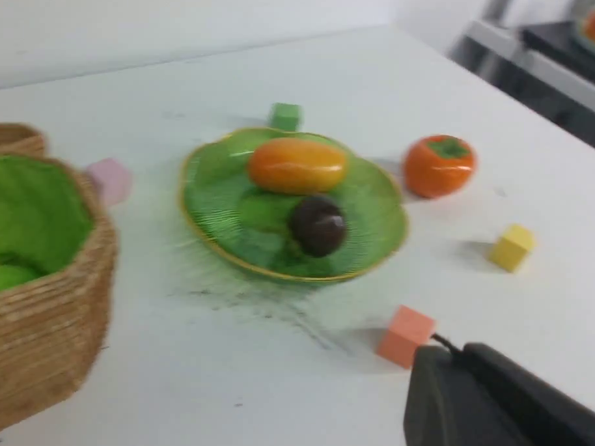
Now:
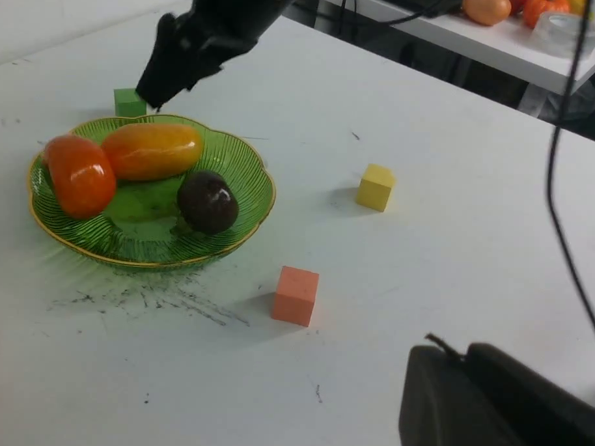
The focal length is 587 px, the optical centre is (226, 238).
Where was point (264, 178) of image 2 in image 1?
[400, 214]
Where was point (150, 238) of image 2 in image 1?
[272, 249]
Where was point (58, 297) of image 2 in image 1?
[180, 284]
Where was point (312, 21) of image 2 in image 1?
[475, 67]
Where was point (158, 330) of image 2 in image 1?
[265, 338]
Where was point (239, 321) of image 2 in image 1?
[346, 350]
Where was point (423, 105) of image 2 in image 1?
[580, 174]
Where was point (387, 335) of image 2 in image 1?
hidden
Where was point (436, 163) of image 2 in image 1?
[584, 237]
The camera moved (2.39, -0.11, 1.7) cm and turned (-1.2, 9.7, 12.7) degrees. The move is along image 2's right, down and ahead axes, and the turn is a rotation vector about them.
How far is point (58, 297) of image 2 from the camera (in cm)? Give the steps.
Same point in image 1: (180, 284)
Lens distortion: small
Without the rotation = (180, 284) rotated by (1.2, -9.7, -12.7) degrees = (89, 293)
Parallax in x = 89 - 58 = 31 px
Pixels from centre = 89 - 226 = -137 px
Depth = (focal length × move right - pixels from centre × move ahead) / parallax = (587 × 2.39 - (-137) × 1.7) / 31 = (1402.93 - (-232.9)) / 31 = 1635.83 / 31 = 52.8 cm
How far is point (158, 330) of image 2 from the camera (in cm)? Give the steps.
Same point in image 1: (265, 338)
Lens distortion: small
Without the rotation = (265, 338) rotated by (1.2, -9.7, -12.7) degrees = (186, 325)
Parallax in x = 186 - 158 = 28 px
Pixels from centre = 186 - 226 = -40 px
Depth = (focal length × move right - pixels from centre × move ahead) / parallax = (587 × 2.39 - (-40) × 1.7) / 28 = (1402.93 - (-68)) / 28 = 1470.93 / 28 = 52.5 cm
